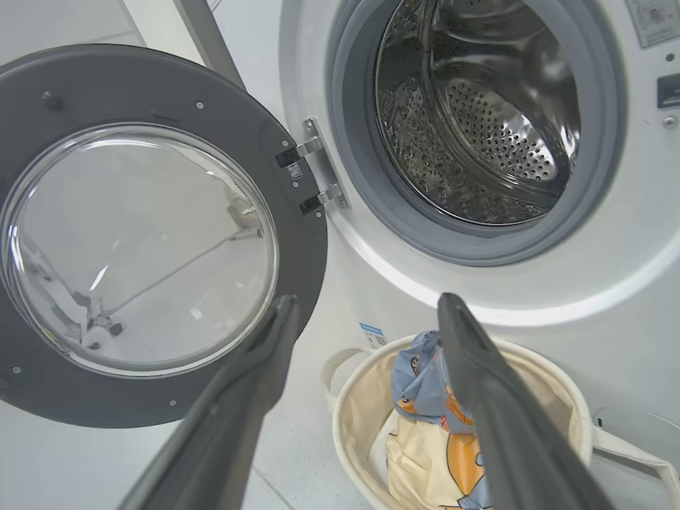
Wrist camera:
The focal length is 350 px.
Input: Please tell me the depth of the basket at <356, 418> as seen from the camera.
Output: Its depth is about 0.480m.
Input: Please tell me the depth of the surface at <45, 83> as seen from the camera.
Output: Its depth is about 0.346m.
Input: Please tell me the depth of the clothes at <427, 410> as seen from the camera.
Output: Its depth is about 0.393m.
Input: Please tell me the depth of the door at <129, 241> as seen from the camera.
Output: Its depth is about 0.414m.
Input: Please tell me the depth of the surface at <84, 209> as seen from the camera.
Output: Its depth is about 0.390m.
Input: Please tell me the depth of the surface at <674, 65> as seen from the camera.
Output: Its depth is about 0.206m.
